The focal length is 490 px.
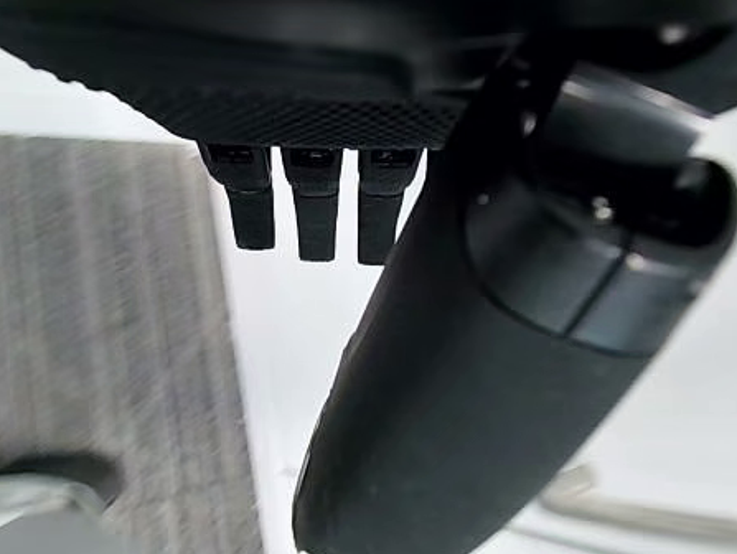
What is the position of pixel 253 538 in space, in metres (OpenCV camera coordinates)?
(-0.140, 0.316, 0.577)

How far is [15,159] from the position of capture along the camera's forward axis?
0.54 m

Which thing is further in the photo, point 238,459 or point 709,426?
point 238,459

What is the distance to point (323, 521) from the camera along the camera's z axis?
0.228 ft

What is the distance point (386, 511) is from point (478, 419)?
0.02m

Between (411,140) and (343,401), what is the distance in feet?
0.14

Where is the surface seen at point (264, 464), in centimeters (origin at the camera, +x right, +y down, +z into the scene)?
(-11.7, 21.1, 54.3)

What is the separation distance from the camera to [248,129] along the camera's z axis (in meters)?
0.08

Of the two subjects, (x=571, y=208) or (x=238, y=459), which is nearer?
(x=571, y=208)

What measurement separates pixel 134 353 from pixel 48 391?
0.303ft

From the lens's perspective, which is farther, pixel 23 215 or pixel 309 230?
pixel 23 215

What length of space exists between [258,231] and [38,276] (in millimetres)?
506

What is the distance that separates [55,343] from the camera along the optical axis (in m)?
0.52

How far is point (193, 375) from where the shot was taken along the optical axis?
0.59 metres

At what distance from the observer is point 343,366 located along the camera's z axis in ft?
0.20

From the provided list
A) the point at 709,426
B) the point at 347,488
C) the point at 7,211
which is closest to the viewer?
the point at 347,488

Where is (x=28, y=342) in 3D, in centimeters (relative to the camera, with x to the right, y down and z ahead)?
(-36.6, 7.0, 51.3)

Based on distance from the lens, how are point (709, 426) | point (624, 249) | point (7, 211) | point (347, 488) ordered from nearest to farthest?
1. point (624, 249)
2. point (347, 488)
3. point (709, 426)
4. point (7, 211)

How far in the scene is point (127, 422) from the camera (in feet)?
1.77

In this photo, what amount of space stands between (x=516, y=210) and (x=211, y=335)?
60.6cm

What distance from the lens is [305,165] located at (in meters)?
0.12

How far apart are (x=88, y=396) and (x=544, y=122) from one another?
601mm

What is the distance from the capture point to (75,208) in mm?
562
